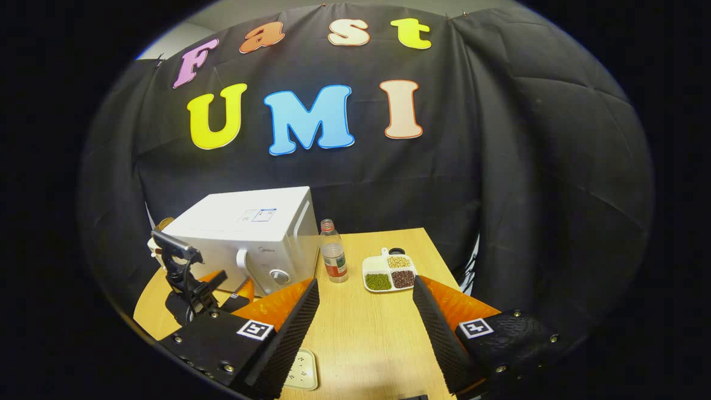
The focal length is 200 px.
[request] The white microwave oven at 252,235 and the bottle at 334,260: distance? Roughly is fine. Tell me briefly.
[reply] Approximately 8 inches.
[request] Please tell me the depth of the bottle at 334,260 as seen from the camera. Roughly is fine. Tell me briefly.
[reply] Looks like 18 inches.
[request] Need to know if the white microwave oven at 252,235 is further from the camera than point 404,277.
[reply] no
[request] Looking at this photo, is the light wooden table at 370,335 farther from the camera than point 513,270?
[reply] no
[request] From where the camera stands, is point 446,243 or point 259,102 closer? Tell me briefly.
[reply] point 259,102
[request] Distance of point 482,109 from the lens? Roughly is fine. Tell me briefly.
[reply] Close to 24 inches.
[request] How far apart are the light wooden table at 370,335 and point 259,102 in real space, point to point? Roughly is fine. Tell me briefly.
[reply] Roughly 37 inches.
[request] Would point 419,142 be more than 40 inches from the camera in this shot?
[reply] no
